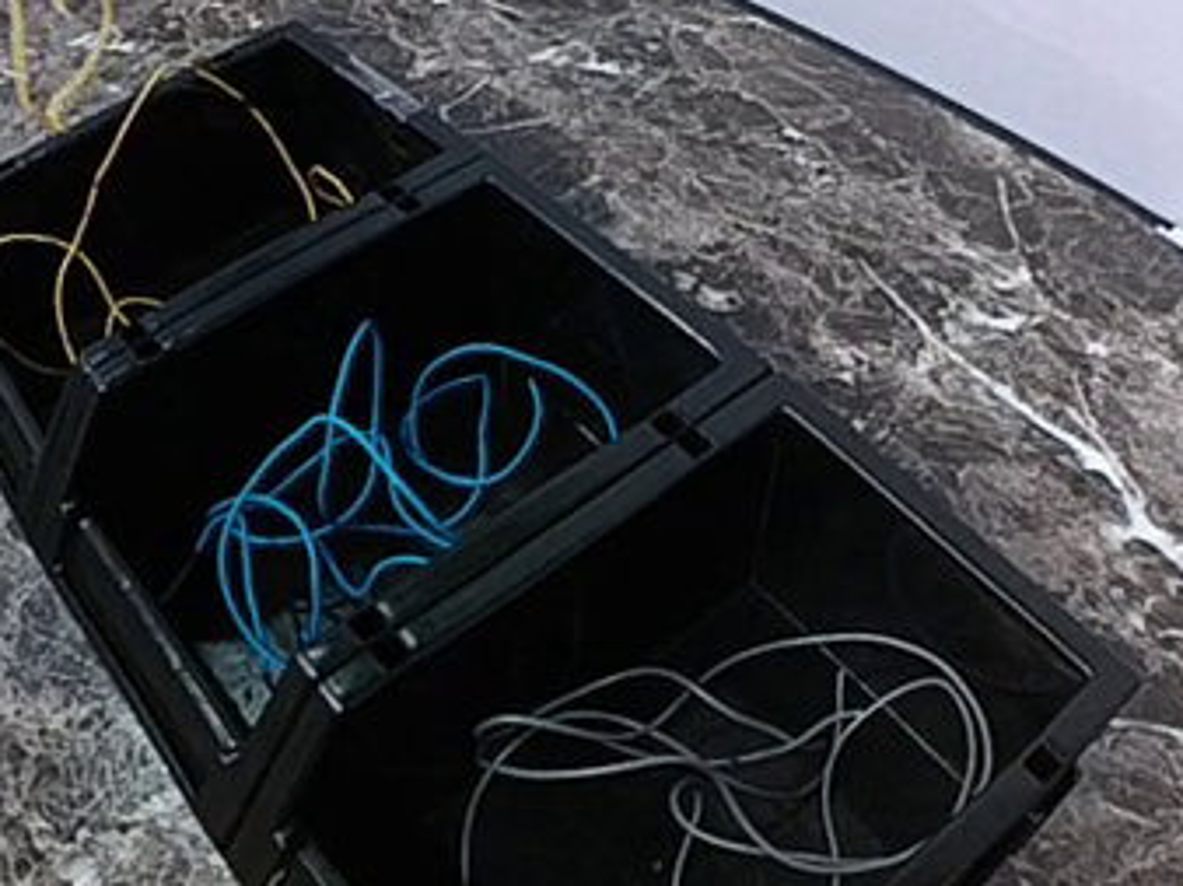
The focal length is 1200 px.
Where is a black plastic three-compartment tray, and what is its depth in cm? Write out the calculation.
Position in the image: (694, 534)
Endpoints: (177, 774), (749, 352)
Apparent span = √((749 − 177)² + (774 − 352)²) = 711 px
Real span ≈ 18.2 cm
Depth = focal length × real span / apparent span = 1200 × 18.2 / 711 = 30.7 cm
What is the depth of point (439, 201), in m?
0.349
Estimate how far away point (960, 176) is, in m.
0.458
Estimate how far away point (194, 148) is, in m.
0.427
